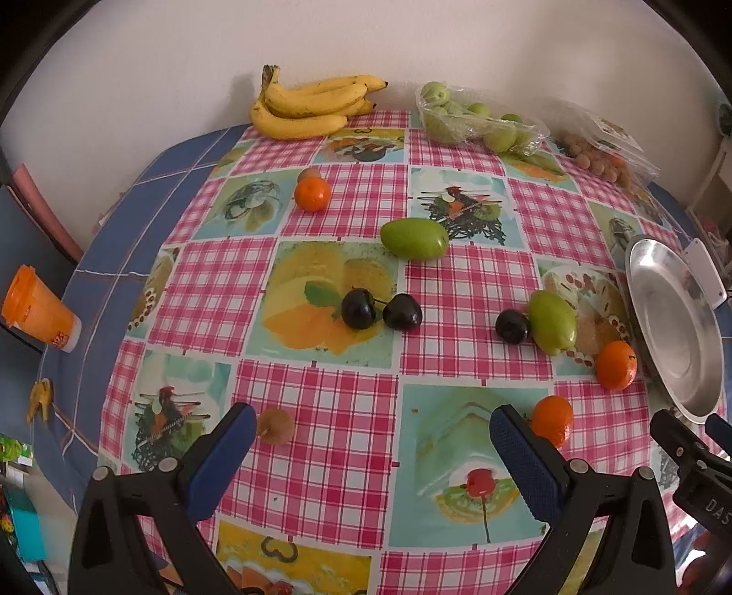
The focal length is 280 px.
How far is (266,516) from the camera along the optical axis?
14.8 centimetres

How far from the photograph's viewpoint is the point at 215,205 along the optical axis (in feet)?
0.962

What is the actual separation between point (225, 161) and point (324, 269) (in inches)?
11.78

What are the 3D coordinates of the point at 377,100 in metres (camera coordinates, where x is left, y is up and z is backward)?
(-0.012, 0.380, -0.373)

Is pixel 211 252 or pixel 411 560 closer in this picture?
pixel 411 560

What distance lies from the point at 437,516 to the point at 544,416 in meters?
0.093

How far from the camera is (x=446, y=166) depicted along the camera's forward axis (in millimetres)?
291

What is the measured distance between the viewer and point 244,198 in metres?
0.292

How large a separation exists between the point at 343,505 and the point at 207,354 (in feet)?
0.519

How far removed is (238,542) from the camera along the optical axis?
13.7cm

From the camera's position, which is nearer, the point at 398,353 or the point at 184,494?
the point at 184,494

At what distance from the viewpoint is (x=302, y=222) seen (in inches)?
10.36

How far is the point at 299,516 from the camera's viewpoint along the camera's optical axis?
14.9cm

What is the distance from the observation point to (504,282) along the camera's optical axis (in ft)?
0.723

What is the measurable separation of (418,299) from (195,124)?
0.612 m

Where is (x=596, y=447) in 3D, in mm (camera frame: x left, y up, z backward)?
(-178, -99, -151)

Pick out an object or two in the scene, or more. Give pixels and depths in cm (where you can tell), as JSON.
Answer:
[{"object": "small brown fruit", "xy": [276, 425], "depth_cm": 15.7}, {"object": "orange cup", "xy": [39, 309]}]

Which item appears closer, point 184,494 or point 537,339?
point 184,494
